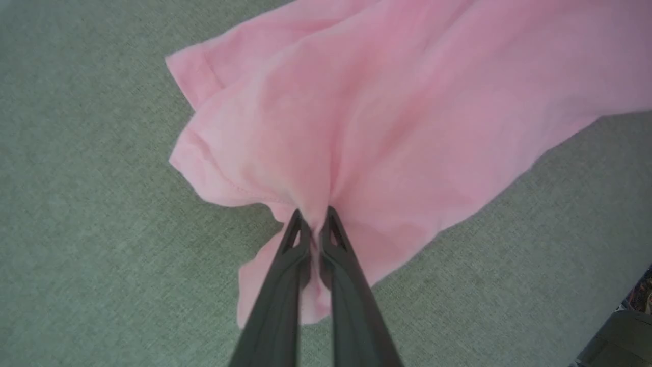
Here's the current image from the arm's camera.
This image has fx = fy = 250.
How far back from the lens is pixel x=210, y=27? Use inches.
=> 6.4 inches.
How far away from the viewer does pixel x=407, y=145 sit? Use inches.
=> 5.0 inches.
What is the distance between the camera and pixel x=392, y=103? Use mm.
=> 128 millimeters.
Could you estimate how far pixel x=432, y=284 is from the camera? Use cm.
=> 14.6 centimeters.
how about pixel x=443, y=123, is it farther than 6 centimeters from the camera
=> Yep.
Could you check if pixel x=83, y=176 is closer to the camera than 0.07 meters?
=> Nope.
